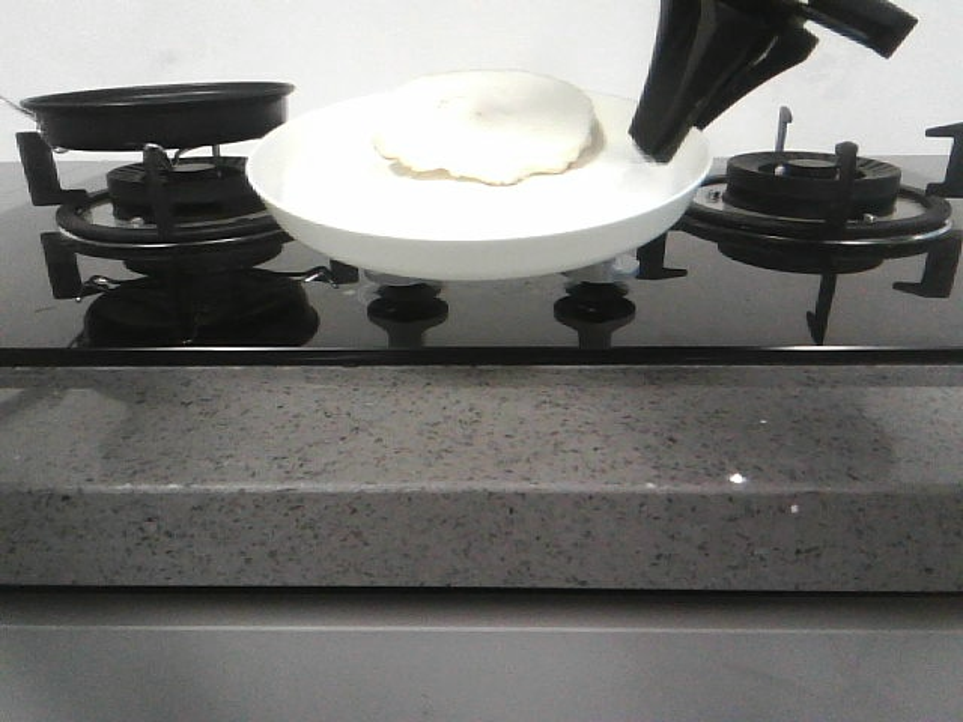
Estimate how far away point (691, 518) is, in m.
0.23
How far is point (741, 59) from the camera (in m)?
0.29
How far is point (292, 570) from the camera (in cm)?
24.4
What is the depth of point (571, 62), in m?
0.75
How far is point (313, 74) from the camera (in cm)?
75.7
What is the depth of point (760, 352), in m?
0.31
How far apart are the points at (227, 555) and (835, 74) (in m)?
0.76
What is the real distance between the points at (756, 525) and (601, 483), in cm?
5.1
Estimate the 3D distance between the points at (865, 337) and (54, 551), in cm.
84.8
